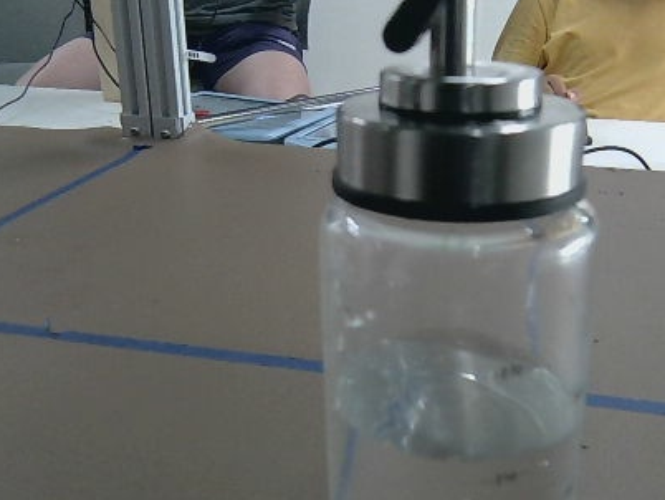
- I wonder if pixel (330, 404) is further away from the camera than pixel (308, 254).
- no
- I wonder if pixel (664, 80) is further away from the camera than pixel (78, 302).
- yes
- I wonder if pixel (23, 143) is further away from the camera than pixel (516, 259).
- yes
